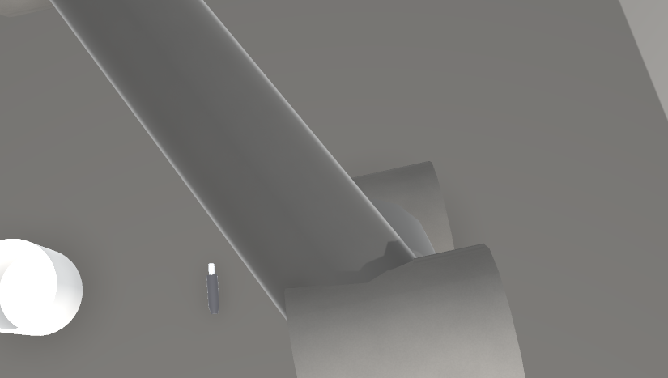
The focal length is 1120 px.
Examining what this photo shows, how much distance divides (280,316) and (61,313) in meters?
0.196

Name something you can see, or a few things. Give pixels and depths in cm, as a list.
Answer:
- plug (213,290): 102.2 cm

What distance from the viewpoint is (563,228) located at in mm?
1025

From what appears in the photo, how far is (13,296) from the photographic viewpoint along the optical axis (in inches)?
40.78

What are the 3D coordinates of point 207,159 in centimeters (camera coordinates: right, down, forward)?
(-7.3, -1.7, 64.6)

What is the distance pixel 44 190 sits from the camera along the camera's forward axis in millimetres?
1055

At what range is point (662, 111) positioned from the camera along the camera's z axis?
1038mm

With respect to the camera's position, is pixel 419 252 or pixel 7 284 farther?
pixel 7 284

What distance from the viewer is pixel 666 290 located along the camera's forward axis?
1.012m

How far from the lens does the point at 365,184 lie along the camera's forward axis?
0.848 meters

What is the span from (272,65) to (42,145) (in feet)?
0.760

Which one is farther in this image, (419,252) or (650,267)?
(650,267)

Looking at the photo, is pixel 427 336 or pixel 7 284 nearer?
pixel 427 336

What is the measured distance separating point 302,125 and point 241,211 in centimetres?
7.0

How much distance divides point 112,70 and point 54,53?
15.85 inches

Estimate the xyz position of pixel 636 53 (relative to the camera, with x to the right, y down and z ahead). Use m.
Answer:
(0.284, -0.127, 1.048)

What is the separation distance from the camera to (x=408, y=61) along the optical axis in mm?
1058

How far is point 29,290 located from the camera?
1.036 m
